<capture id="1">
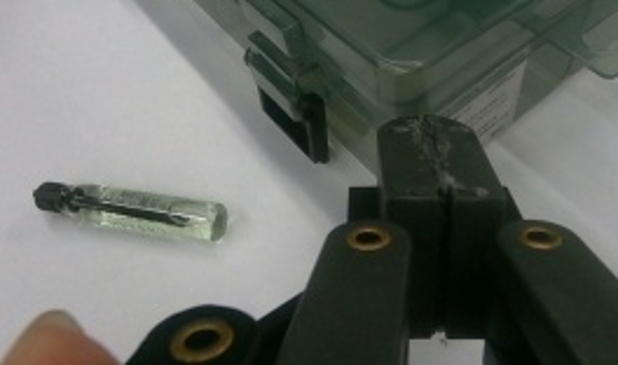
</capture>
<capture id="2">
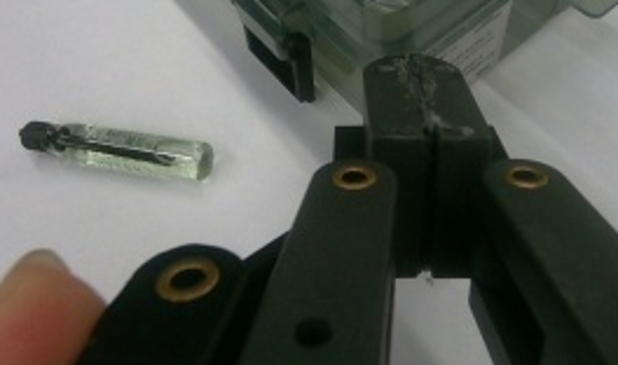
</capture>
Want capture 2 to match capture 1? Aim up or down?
Up.
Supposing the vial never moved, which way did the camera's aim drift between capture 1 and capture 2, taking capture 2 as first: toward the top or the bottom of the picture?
The top.
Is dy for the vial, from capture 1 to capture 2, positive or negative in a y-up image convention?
Positive.
